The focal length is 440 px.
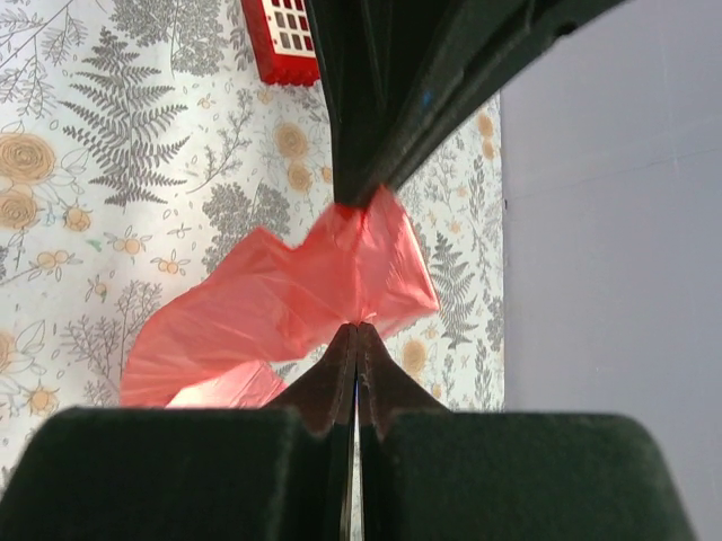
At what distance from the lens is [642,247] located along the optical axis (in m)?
0.539

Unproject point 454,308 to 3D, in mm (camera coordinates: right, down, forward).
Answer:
(124, 44, 597)

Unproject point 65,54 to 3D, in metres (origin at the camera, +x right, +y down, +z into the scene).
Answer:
(-0.242, -0.181, 0.359)

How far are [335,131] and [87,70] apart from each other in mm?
335

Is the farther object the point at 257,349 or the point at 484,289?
the point at 484,289

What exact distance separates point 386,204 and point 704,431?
1.711ft

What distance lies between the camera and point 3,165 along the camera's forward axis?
326mm

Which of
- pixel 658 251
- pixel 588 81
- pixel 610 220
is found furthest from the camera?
pixel 588 81

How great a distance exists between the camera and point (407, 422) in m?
0.035

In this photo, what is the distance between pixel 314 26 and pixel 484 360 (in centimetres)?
55.6

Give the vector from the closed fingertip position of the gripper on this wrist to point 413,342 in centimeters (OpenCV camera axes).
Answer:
(6.5, 6.3, 39.6)

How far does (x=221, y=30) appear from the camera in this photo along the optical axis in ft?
1.459

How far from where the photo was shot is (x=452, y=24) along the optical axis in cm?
10.3

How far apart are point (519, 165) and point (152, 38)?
0.526 metres

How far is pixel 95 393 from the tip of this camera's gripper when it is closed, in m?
0.291

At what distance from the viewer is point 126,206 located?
1.221ft

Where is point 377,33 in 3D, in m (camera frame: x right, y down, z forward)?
(0.004, -0.068, 0.124)

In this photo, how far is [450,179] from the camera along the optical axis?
627 mm

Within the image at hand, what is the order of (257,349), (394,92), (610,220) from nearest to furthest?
(394,92) < (257,349) < (610,220)

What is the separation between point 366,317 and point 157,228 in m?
0.302

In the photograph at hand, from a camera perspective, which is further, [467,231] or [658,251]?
[467,231]

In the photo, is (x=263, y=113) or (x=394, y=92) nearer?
(x=394, y=92)

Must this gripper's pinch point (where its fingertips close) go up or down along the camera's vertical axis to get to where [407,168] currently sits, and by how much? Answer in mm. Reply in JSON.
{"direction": "up", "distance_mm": 54}

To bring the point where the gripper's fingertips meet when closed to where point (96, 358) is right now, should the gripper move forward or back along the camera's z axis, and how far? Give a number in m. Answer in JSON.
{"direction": "forward", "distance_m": 0.196}

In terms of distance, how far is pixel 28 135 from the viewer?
0.337 metres

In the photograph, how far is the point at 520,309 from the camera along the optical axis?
0.657m

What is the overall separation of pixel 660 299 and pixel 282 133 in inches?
18.71
